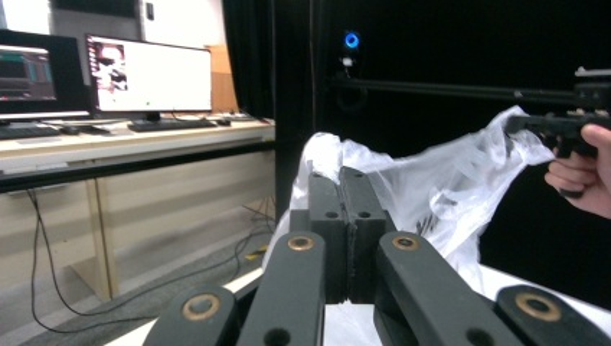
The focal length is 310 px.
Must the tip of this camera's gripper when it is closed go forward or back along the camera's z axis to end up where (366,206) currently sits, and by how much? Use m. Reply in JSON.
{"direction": "back", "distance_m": 0.029}

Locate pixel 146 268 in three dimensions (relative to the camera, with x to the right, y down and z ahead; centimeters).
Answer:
(-88.4, 53.0, 172.5)

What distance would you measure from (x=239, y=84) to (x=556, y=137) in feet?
7.377

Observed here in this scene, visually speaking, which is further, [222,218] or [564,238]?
[222,218]

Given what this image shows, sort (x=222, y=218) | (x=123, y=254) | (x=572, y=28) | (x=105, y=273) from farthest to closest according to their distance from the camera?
(x=222, y=218), (x=123, y=254), (x=105, y=273), (x=572, y=28)

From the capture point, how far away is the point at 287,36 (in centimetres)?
148.1

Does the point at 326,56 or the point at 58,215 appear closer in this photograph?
the point at 58,215

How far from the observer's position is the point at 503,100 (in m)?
1.217

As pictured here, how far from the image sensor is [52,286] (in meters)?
1.516

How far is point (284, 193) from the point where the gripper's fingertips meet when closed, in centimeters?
164.7

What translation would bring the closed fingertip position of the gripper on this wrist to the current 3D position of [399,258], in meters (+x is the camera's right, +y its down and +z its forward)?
(0.010, 0.010, -0.049)

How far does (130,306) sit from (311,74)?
1.418 meters

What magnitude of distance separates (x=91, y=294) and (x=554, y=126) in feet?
6.072

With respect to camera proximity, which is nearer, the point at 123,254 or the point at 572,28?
the point at 572,28

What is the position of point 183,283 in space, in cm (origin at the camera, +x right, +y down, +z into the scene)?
(-64.4, 58.1, 164.5)

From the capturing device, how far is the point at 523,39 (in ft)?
3.807

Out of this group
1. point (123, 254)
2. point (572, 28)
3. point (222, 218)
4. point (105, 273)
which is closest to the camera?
point (572, 28)

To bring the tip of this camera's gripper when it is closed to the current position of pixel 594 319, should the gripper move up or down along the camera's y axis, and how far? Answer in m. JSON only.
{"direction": "down", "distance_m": 0.232}

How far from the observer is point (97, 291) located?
4.887 feet

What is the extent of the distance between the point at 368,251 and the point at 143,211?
5.435ft

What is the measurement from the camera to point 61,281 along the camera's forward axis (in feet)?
5.085

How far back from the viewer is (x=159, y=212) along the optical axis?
1.585 m

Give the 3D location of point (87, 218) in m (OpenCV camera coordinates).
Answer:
(-0.924, 0.191, 1.312)

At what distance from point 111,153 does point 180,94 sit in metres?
0.657

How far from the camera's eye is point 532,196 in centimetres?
121.5

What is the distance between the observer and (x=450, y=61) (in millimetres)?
1338

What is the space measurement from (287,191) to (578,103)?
144.0 centimetres
